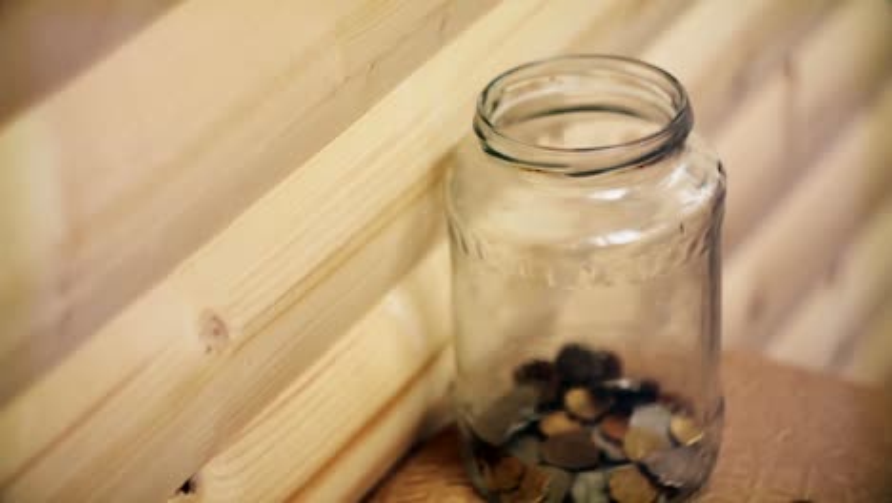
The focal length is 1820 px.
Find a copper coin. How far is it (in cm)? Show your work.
Location: (679, 467)
Edge pixels: (641, 462), (709, 469)
Apparent span = √((709 − 641)² + (469 − 462)²) = 68 px
Actual span ≈ 2.7 cm
Distance = focal length × actual span / apparent span = 1820 × 2.7 / 68 = 72.3 cm
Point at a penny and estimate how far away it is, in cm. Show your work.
Location: (586, 364)
Edge pixels: (555, 362), (620, 366)
Apparent span = √((620 − 555)² + (366 − 362)²) = 65 px
Actual span ≈ 2.6 cm
Distance = focal length × actual span / apparent span = 1820 × 2.6 / 65 = 72.8 cm
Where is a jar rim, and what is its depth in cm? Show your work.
Location: (586, 153)
Edge pixels: (475, 124), (692, 113)
Apparent span = √((692 − 475)² + (124 − 113)²) = 217 px
Actual span ≈ 8.0 cm
Distance = focal length × actual span / apparent span = 1820 × 8.0 / 217 = 67.1 cm
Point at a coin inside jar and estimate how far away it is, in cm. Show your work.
Location: (570, 450)
Edge pixels: (542, 448), (599, 452)
Apparent span = √((599 − 542)² + (452 − 448)²) = 57 px
Actual span ≈ 2.2 cm
Distance = focal length × actual span / apparent span = 1820 × 2.2 / 57 = 70.2 cm
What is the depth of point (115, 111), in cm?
56.0
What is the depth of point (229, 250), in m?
0.616
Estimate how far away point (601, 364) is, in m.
0.728
